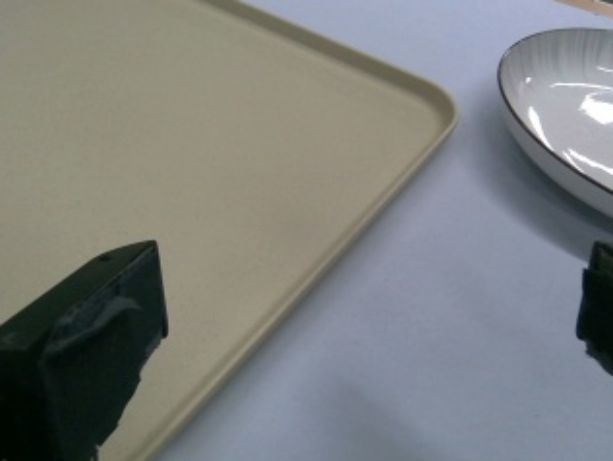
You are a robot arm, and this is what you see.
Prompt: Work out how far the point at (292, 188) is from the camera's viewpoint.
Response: I'd estimate 206 mm.

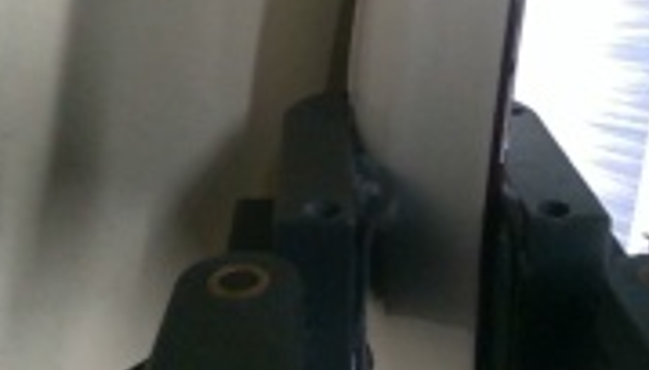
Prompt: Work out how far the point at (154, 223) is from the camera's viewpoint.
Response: I'd estimate 104 mm.

